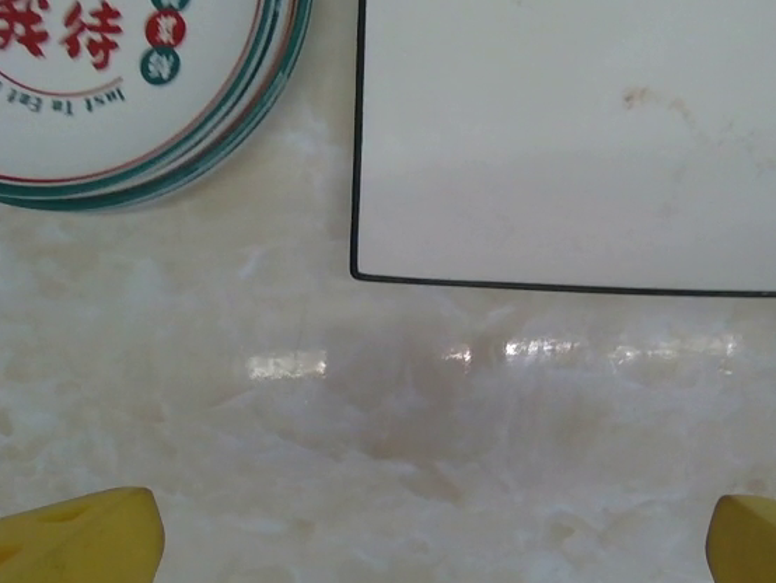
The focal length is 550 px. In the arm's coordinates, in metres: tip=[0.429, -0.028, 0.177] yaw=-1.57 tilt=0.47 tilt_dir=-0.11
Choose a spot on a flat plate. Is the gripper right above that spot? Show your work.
Flat plate: pixel (603, 133)
Going straight down, the gripper lands at: (413, 398)
Error right in the image ≈ 0.087 m
Error up in the image ≈ 0.124 m
Image right, in the arm's axes = (cos(yaw), sin(yaw)) = (cos(-1.57), sin(-1.57)) = (0.001, -1.000)
Image up, in the arm's axes = (-sin(yaw), cos(yaw)) = (1.000, 0.001)
Move = error right × image right + error up × image up = 0.087 × (0.001, -1.000) + 0.124 × (1.000, 0.001) = (0.124, -0.087) m
Goal = tip + move = (0.429, -0.028) + (0.124, -0.087) = (0.553, -0.115) m
Length of the move = √(0.124² + (-0.087)²) = 0.151 m
Lined up (within 0.02 m)? 0.151 ≥ 0.02, so no
